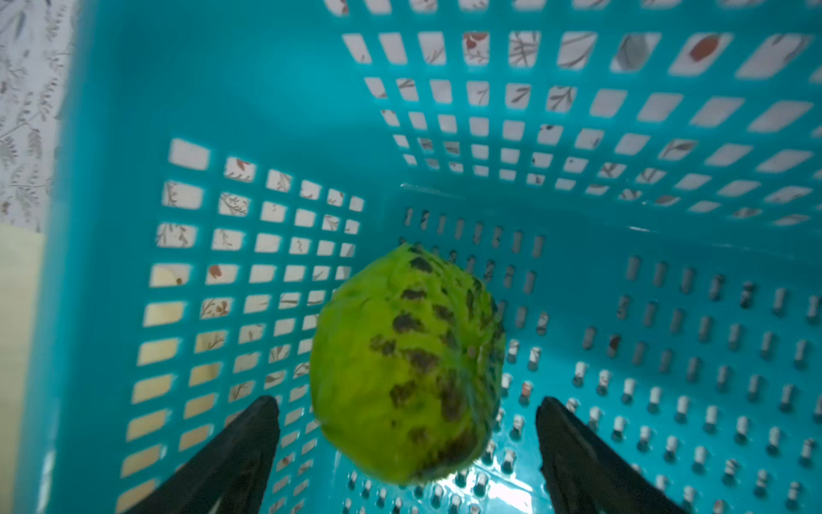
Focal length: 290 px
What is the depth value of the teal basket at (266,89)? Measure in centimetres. around 8.5 centimetres
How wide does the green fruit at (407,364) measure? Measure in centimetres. around 6.5 centimetres
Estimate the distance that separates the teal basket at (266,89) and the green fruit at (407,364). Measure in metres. around 0.084 metres
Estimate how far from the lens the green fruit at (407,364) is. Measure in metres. around 0.075 metres
